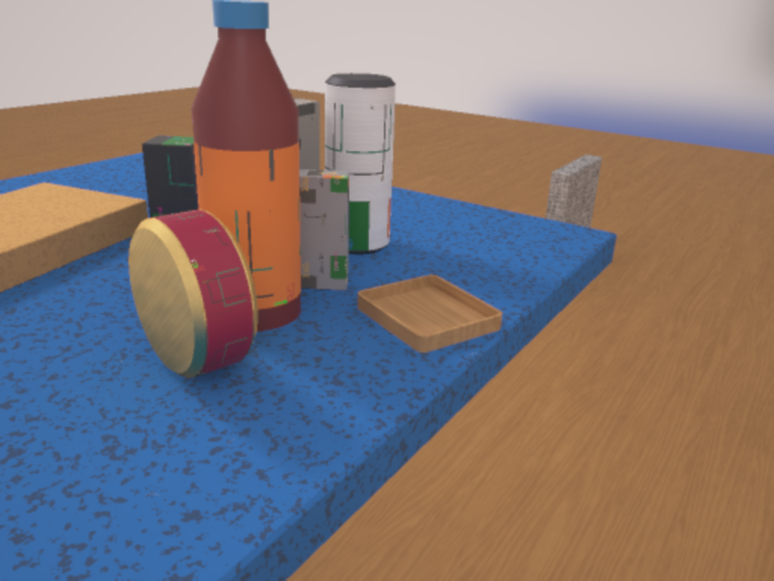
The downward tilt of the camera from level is 24 degrees.
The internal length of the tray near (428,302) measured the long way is 7.1 centimeters.
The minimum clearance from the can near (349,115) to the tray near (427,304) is 7.4 centimeters.
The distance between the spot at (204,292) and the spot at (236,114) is 10.4 centimeters.
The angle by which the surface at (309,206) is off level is 90 degrees.
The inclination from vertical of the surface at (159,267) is 0 degrees.
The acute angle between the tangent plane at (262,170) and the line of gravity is 0 degrees.
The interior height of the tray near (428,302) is 0.8 centimeters.
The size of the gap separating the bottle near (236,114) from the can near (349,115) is 8.8 centimeters.
